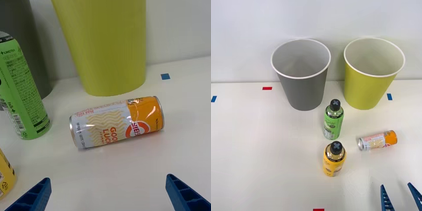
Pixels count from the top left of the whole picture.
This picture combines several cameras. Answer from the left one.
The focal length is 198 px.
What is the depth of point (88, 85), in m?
0.453
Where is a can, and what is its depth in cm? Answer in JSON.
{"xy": [117, 121], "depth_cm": 27.5}
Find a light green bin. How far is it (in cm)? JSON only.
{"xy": [103, 24], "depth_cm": 35.1}
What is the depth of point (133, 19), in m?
0.365
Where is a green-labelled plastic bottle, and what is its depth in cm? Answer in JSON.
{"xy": [16, 91], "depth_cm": 30.2}
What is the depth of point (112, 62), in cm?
39.7
